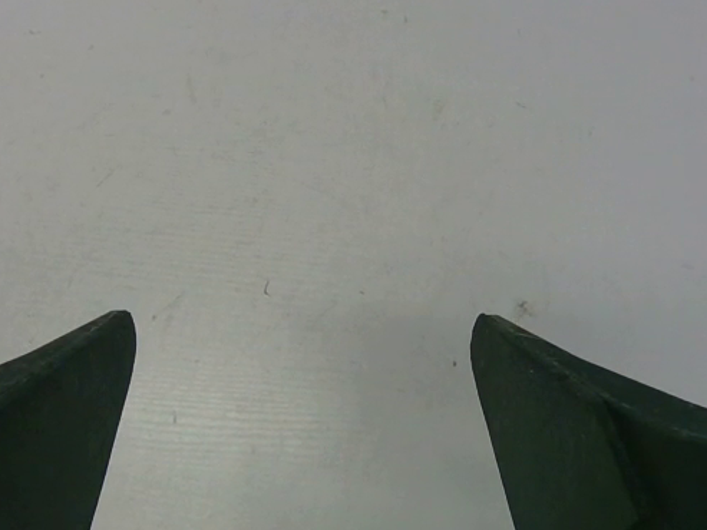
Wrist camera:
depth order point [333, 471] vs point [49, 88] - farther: point [49, 88]
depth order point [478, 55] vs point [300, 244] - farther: point [478, 55]
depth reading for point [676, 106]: 0.374 m
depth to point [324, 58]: 0.384 m
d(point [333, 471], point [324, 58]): 0.266 m
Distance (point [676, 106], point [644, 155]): 0.046 m
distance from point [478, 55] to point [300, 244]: 0.184 m
